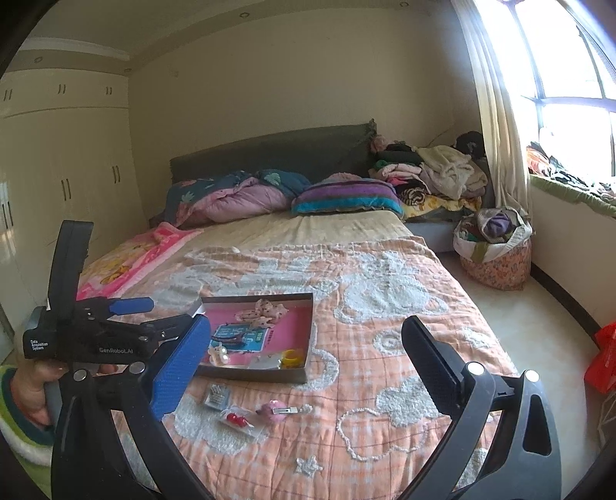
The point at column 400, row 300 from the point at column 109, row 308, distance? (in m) 0.542 meters
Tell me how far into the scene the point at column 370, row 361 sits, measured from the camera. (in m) 0.366 meters
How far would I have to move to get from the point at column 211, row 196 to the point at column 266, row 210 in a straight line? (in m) 0.370 meters
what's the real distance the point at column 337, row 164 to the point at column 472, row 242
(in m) 1.327 meters
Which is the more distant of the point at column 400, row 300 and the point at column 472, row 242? the point at column 472, row 242
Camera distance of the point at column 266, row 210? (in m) 1.497 meters
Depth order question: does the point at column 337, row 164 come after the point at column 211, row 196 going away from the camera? yes
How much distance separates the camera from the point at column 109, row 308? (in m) 0.184 meters
